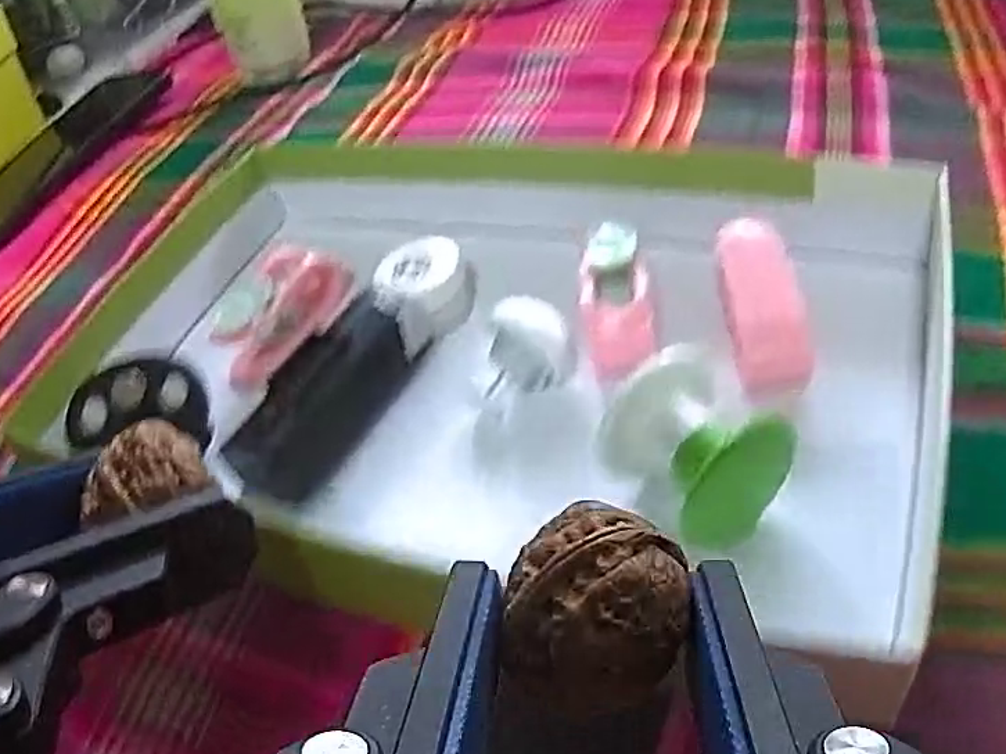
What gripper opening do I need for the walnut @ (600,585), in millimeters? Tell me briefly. I'd put it at 25 mm.
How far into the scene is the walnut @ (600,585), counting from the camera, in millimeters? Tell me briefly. Depth: 109 mm.
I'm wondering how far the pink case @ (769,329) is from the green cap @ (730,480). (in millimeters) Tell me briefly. About 47 mm apart.
